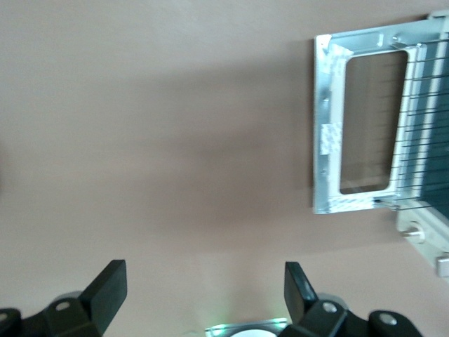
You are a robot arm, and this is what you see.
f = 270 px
Operator: Euclidean distance, fingertips → the knob at (414,232)?
Robot: I'd put it at 425 mm.
